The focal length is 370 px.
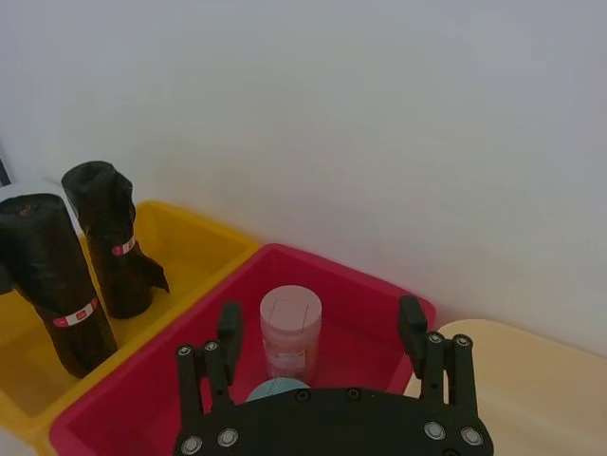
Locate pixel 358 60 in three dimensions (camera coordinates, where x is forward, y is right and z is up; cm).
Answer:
(27.1, 3.9, 12.3)

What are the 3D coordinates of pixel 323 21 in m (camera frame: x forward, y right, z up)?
(0.271, 0.014, 0.151)

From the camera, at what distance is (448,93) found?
251mm

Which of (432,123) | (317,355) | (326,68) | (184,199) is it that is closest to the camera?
(432,123)

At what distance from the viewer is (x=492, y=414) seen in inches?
12.00

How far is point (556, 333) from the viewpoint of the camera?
0.289 m

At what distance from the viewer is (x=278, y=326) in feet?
0.922

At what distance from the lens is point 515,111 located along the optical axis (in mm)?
236

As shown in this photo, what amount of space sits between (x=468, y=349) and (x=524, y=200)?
160 mm

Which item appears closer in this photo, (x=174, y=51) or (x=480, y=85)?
(x=480, y=85)

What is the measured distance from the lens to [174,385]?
12.03 inches

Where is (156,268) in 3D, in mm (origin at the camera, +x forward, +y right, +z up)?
(386, -154, -42)

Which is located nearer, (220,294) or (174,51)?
(220,294)

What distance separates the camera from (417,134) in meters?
0.275

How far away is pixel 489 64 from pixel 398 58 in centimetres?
5.9

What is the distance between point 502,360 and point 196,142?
356 mm

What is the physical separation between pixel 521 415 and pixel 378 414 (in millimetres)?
272

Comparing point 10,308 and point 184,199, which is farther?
point 184,199

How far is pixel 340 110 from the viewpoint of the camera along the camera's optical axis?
11.73 inches

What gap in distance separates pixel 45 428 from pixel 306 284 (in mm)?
231

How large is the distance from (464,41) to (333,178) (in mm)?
144

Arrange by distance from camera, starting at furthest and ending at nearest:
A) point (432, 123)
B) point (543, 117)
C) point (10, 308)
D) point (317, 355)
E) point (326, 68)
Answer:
point (10, 308), point (317, 355), point (326, 68), point (432, 123), point (543, 117)

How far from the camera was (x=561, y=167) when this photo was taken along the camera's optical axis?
237 mm
